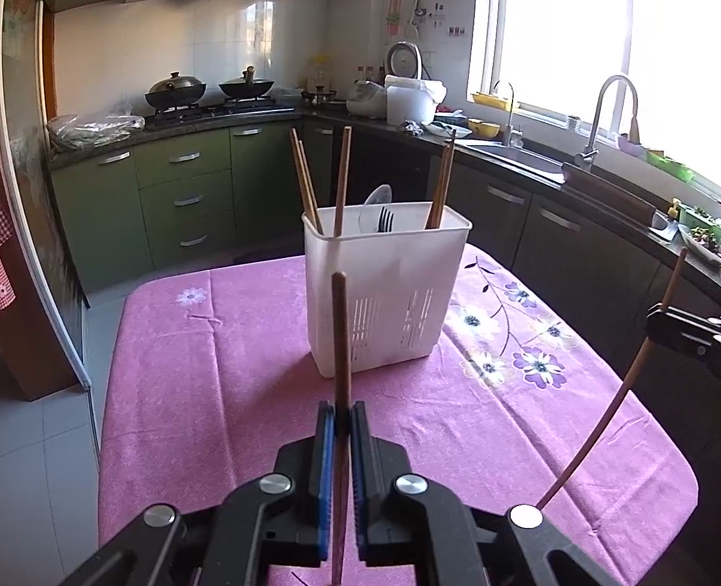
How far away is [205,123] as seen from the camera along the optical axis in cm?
146.9

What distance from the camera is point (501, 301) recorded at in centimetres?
51.4

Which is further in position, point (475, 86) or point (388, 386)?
point (475, 86)

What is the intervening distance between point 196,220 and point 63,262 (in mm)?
702

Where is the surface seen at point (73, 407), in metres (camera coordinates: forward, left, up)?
(1.024, 1.079, -0.409)

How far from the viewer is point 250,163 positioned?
1713mm

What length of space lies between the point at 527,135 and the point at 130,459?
1.693 m

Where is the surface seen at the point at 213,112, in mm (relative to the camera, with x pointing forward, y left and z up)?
(1619, 734, 947)

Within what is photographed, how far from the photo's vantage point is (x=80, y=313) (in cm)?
136.5

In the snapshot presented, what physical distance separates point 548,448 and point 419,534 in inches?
12.35

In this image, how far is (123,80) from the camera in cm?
145.6

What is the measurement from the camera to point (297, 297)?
47.8cm

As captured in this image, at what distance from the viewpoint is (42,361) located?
952mm

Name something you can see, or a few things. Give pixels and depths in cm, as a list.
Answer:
- tabletop (223, 386): 34.2 cm
- white holder (385, 296): 32.4 cm

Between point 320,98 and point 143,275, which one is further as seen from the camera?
point 320,98

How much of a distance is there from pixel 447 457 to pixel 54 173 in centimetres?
174.2

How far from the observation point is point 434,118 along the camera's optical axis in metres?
1.435

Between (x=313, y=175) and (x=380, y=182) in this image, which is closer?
(x=380, y=182)
